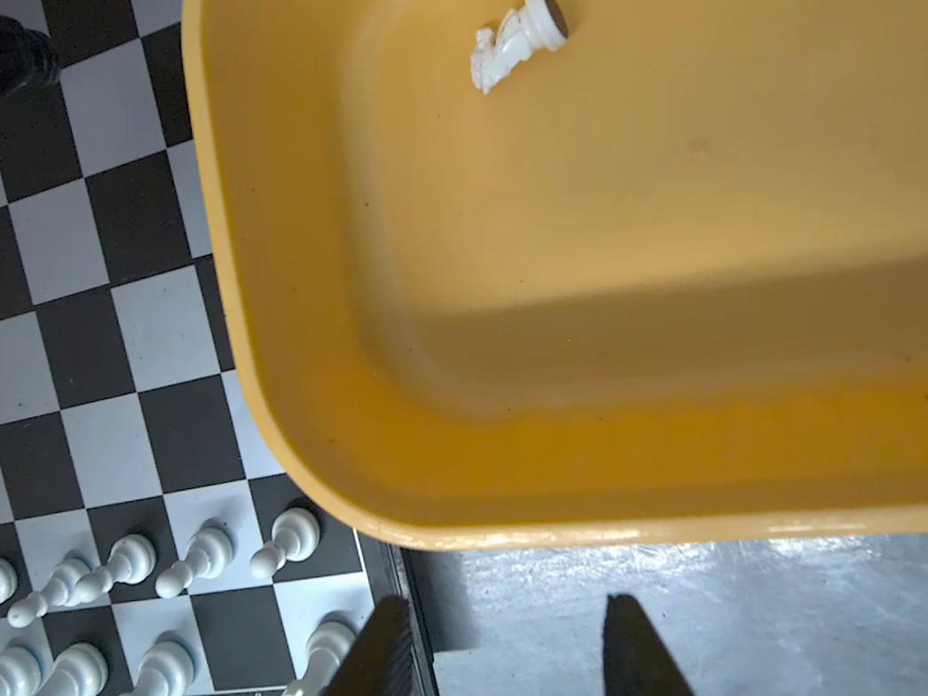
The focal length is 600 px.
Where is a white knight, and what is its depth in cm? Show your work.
Position in the image: (517, 37)
Edge pixels: (471, 65), (554, 13)
Apparent size = sqrt((554 - 471)^2 + (65 - 13)^2) = 98 px
True size: about 3.0 cm
Depth = focal length * true size / apparent size = 600 * 3.0 / 98 = 18.4 cm
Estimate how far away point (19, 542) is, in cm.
23.2
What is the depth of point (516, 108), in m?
0.189
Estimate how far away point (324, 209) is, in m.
0.185
